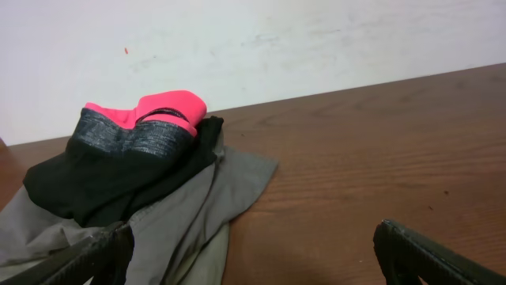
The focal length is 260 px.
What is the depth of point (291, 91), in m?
0.621
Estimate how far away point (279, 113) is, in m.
0.568
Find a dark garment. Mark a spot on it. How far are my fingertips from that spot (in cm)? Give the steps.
Where the fingertips would meet: pixel (252, 233), depth ≈ 9.5 cm
Dark garment: pixel (120, 167), depth ≈ 23.6 cm
Forward = object depth − fingertip depth = 23.6 − 9.5 = 14.1 cm
Right of the fingertips ≈ -12.3 cm
Down from the fingertips ≈ -1.1 cm
Total distance = √(forward² + right² + down²) = √(14.1² + (-12.3)² + (-1.1)²) = 18.7 cm
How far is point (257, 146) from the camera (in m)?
0.469
